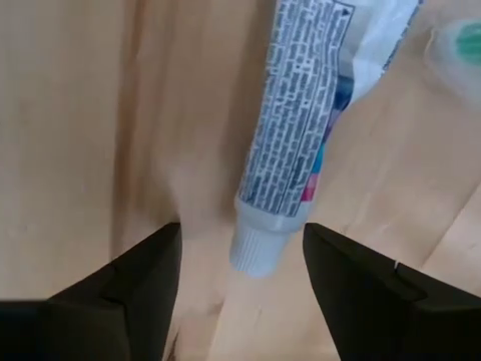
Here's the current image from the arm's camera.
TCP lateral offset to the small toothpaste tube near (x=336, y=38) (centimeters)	1.6 right
